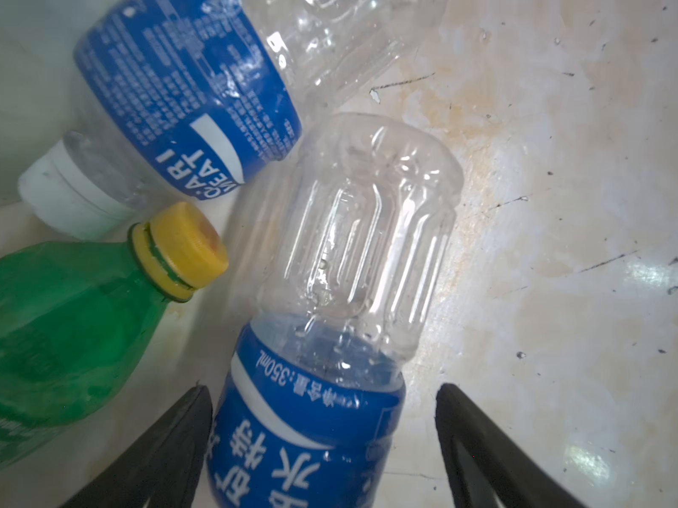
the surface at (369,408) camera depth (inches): 3.3
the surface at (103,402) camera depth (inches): 3.9
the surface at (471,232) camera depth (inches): 5.9
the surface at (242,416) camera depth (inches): 3.2
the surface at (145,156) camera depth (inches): 3.1
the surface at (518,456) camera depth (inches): 2.7
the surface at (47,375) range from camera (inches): 3.1
